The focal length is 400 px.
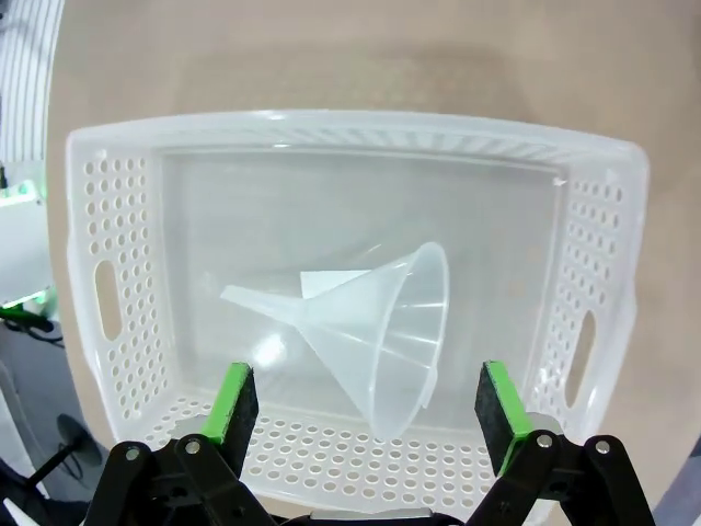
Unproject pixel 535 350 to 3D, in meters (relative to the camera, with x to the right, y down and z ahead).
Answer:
(0.118, 0.053, 0.234)

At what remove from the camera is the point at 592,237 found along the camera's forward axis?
0.17m

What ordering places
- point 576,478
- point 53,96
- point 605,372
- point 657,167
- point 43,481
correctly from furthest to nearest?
point 43,481, point 53,96, point 657,167, point 605,372, point 576,478

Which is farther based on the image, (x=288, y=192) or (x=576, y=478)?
(x=288, y=192)

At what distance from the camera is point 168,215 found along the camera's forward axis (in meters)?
0.26

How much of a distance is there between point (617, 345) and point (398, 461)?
15.5 cm

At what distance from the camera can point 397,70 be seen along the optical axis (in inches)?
8.18

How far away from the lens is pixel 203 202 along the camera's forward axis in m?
0.25

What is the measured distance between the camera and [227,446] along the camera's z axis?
9.8 cm

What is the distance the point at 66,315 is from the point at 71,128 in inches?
6.71

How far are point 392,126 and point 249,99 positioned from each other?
0.396 feet

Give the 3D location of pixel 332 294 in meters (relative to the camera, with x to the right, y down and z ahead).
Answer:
(-0.012, 0.016, 0.247)

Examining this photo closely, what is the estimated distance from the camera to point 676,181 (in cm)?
18.9

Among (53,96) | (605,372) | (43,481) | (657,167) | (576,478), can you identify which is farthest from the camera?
(43,481)

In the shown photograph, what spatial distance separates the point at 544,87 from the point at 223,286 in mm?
241

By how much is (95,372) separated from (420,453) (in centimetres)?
22.1

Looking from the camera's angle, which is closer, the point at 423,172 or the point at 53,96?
the point at 423,172

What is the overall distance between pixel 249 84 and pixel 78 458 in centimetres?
244.7

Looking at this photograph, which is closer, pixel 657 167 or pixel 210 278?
pixel 657 167

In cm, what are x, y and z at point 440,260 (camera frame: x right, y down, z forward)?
(5.3, -0.5, 23.2)

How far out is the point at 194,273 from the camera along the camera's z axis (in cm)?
26.5

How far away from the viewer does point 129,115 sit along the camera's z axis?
243 millimetres

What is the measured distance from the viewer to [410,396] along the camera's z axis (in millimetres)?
256
